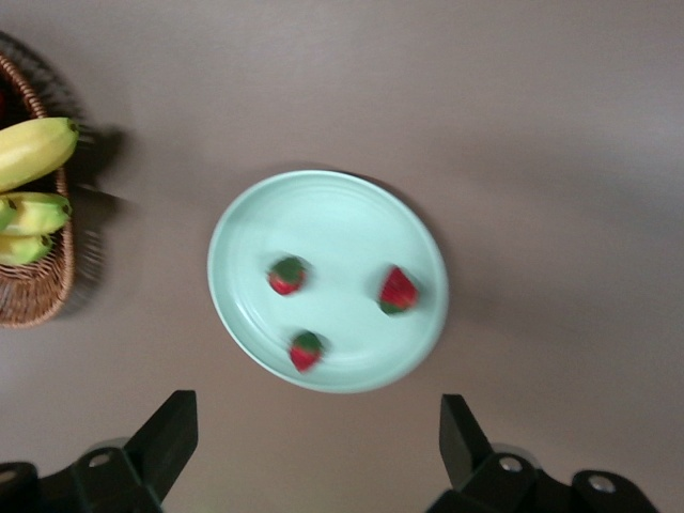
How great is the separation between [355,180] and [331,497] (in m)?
0.366

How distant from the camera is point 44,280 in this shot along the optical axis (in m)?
0.415

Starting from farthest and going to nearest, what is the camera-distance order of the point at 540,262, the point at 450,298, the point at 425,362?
the point at 425,362 → the point at 450,298 → the point at 540,262

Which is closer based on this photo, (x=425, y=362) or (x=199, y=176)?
(x=199, y=176)

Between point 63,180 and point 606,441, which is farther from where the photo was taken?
point 606,441

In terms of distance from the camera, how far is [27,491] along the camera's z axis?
0.095 meters

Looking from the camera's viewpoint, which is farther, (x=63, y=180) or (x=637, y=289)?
(x=63, y=180)

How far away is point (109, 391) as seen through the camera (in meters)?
0.473

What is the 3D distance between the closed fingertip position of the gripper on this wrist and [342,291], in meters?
0.204

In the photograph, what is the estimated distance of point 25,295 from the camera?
0.423 metres

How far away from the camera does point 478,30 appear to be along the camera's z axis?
0.277 metres

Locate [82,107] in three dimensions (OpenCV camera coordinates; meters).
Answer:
(-0.224, -0.131, 0.350)

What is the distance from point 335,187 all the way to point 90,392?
390 millimetres

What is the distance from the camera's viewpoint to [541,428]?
1.252ft

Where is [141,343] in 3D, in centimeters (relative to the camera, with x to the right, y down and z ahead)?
(-21.6, 8.7, 43.6)

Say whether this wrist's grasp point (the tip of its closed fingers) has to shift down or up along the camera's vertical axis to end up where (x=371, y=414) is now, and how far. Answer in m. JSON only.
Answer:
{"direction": "down", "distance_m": 0.090}

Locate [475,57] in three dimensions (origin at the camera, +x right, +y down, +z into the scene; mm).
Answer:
(89, -140, 283)

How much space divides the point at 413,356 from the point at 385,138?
178 millimetres

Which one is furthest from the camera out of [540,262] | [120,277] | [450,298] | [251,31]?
[120,277]

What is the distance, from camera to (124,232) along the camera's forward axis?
15.30 inches

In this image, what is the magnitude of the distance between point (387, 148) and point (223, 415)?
1.090 ft

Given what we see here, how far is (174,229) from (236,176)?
0.082 meters

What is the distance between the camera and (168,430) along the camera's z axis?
4.92 inches

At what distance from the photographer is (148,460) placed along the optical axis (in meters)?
0.114

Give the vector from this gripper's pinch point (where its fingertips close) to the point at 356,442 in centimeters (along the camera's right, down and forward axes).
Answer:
(2.2, 12.7, 26.5)

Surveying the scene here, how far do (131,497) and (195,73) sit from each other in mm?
317

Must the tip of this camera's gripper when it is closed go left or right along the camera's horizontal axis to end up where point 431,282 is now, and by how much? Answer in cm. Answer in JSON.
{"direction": "right", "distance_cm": 7.9}
